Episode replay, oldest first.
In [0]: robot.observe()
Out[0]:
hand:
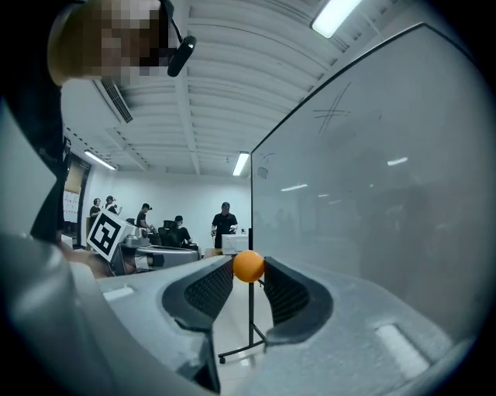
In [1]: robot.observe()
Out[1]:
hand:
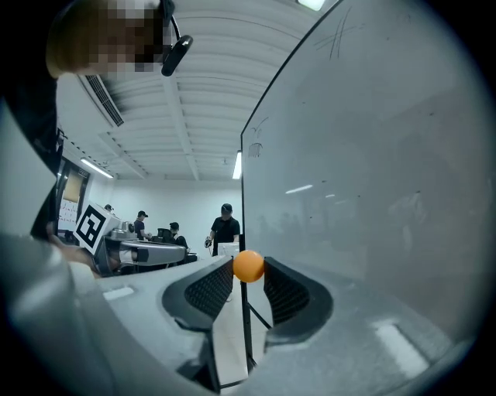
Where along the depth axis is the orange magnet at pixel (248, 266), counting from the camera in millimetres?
~97 millimetres
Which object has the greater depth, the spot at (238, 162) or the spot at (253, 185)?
the spot at (238, 162)
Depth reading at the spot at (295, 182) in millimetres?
~253 millimetres
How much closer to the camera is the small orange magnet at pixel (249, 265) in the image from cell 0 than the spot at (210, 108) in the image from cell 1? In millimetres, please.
1406 millimetres
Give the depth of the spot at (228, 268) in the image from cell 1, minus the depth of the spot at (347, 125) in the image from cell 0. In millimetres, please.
-173 millimetres
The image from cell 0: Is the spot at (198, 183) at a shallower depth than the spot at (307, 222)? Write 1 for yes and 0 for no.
0
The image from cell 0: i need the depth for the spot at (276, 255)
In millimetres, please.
~521 millimetres
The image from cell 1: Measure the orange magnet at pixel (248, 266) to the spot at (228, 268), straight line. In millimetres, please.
~18 millimetres
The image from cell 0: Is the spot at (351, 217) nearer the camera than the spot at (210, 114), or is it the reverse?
the spot at (351, 217)
